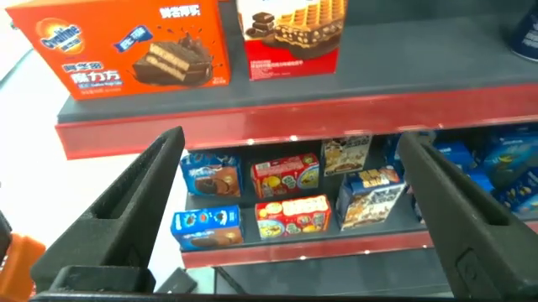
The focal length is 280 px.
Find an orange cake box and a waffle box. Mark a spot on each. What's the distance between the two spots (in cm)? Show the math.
Orange cake box: at (123, 47), depth ≈ 23.9 cm
Waffle box: at (292, 29), depth ≈ 24.6 cm
Offset in the image plane ≈ 14.9 cm
Depth offset = 24.6 − 23.9 = 0.7 cm
Straight-line distance = √(offset in the image plane² + depth offset²) = √(14.9² + 0.7²) = 14.9 cm
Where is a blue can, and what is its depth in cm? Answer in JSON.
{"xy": [524, 41], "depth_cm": 29.9}
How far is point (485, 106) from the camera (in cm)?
28.9
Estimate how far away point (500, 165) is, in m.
0.64
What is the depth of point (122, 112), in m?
0.27
